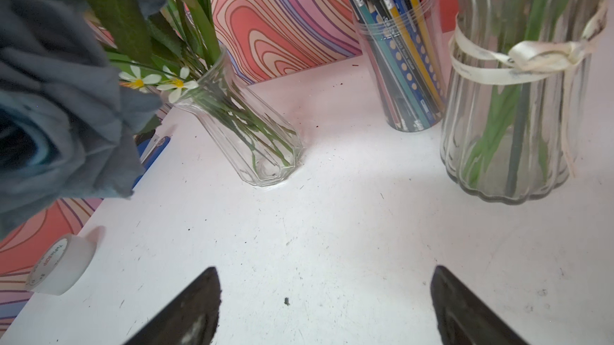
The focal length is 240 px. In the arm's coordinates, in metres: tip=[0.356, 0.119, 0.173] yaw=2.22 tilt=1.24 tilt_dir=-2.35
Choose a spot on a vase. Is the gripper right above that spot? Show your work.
Vase: pixel (250, 132)
Where the gripper would land: (402, 335)
Error right in the picture ≈ -0.141 m
Error up in the picture ≈ 0.199 m
Picture right, in the arm's axes = (cos(yaw), sin(yaw)) = (cos(2.22), sin(2.22)) = (-0.605, 0.797)
Picture up, in the arm's axes = (-sin(yaw), cos(yaw)) = (-0.797, -0.605)
Move = error right · picture right + error up · picture up = -0.141 · (-0.605, 0.797) + 0.199 · (-0.797, -0.605) = (-0.073, -0.233) m
Goal = tip + move = (0.356, 0.119) + (-0.073, -0.233) = (0.283, -0.114) m
Length of the move = √((-0.073)² + (-0.233)²) = 0.244 m
Lined up (within 0.02 m)? 0.244 ≥ 0.02, so no
